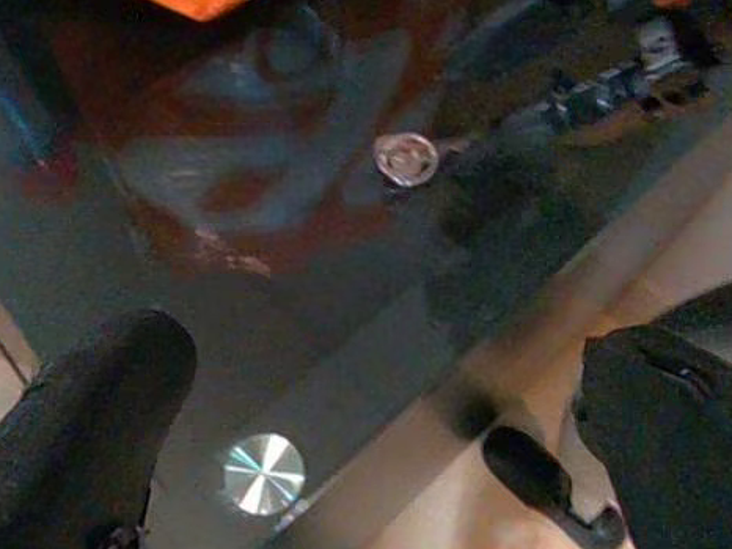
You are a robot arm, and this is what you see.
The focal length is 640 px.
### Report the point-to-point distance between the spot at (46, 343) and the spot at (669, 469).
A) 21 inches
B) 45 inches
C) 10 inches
C)

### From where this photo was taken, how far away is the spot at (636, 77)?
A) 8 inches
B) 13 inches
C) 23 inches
A)

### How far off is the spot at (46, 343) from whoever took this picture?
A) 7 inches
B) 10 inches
B)

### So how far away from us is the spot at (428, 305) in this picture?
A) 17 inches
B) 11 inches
B)

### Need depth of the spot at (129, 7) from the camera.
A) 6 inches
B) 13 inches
B)

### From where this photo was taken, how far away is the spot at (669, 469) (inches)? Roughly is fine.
3 inches

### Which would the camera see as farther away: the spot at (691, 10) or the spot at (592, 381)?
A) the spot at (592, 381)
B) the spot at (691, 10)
B)

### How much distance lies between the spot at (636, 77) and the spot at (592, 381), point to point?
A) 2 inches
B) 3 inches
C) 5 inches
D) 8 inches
C)

